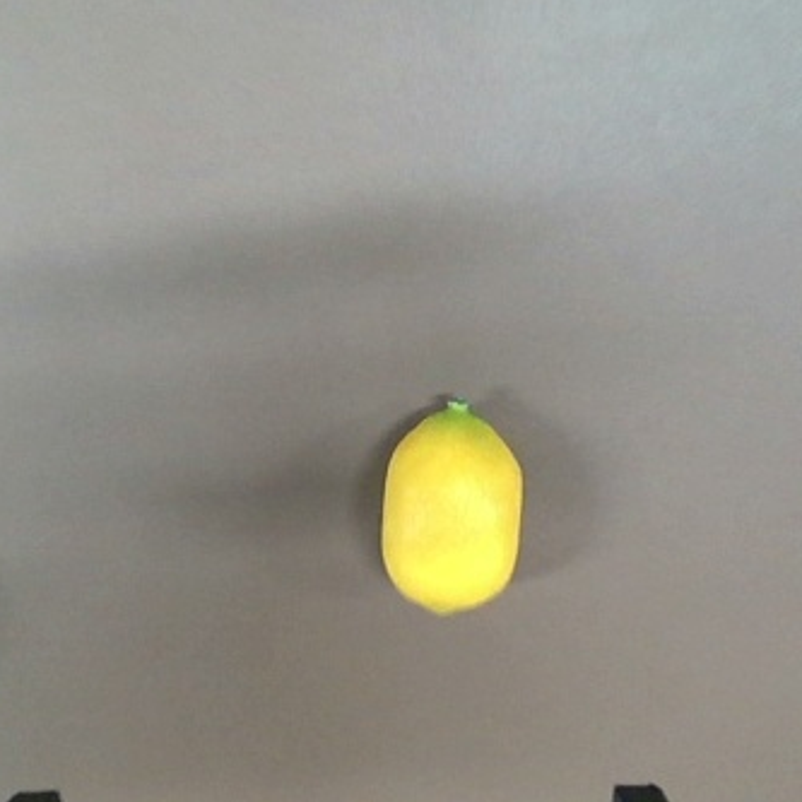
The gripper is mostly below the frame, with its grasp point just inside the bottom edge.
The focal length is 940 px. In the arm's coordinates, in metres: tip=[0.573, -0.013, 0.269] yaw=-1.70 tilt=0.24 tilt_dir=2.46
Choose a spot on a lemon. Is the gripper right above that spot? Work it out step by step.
Lemon: at (453, 475)
Spot straight below the gripper: (443, 425)
Error right in the image ≈ 0.006 m
Error up in the image ≈ -0.016 m
Image right, in the arm's axes = (cos(yaw), sin(yaw)) = (cos(-1.70), sin(-1.70)) = (-0.129, -0.992)
Image up, in the arm's axes = (-sin(yaw), cos(yaw)) = (0.992, -0.129)
Move = error right × image right + error up × image up = 0.006 × (-0.129, -0.992) + (-0.016) × (0.992, -0.129) = (-0.017, -0.004) m
Goal = tip + move = (0.573, -0.013) + (-0.017, -0.004) = (0.556, -0.017) m
Distance to move = √((-0.017)² + (-0.004)²) = 0.017 m
Lined up (within 0.02 m)? 0.017 < 0.02, so yes
